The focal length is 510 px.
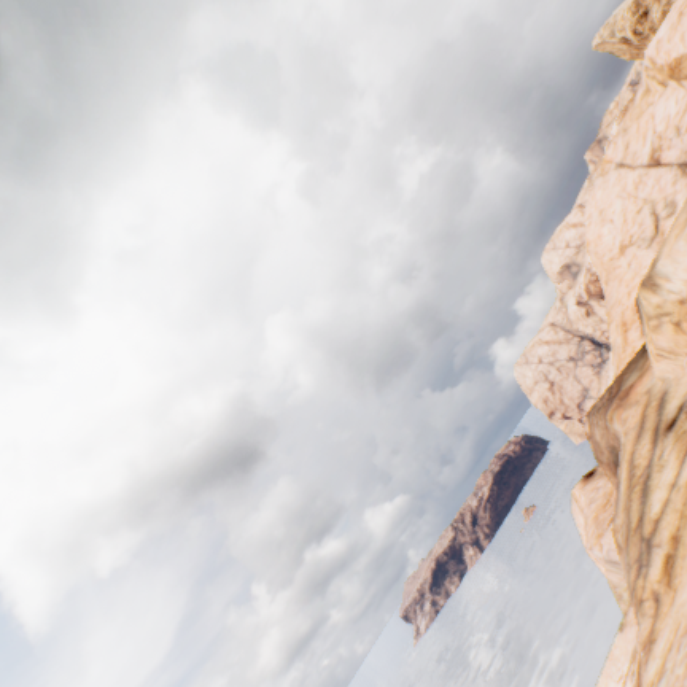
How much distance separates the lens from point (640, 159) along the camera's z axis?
23.3 metres

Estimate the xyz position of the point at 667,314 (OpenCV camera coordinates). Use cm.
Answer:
(652, -53, 1125)

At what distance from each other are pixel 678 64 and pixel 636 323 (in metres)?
9.39

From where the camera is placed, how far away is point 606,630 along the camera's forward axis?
224 feet

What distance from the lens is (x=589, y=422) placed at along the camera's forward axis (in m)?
17.3

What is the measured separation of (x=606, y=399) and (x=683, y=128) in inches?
455

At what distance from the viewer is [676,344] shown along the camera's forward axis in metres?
11.7

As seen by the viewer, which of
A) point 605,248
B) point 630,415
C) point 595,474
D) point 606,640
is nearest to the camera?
point 630,415

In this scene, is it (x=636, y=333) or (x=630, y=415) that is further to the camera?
(x=636, y=333)

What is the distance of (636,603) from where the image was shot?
33.5 feet

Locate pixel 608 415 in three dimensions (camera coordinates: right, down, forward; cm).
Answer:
(746, 217, 1541)

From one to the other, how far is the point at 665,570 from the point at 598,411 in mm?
7214

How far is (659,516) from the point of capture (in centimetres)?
1072

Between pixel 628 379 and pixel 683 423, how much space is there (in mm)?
4207

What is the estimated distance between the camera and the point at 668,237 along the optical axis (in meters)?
10.9

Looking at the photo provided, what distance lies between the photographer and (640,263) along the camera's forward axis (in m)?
23.0

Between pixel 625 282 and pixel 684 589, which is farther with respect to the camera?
pixel 625 282

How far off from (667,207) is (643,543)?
51.7 feet

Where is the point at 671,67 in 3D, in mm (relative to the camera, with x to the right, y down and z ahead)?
(11546, -9739, 20160)

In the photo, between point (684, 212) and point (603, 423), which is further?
point (603, 423)

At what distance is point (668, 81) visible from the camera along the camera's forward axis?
21070 mm

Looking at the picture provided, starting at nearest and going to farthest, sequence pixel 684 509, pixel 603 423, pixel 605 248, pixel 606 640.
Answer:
pixel 684 509
pixel 603 423
pixel 605 248
pixel 606 640

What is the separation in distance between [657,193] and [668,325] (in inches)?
531
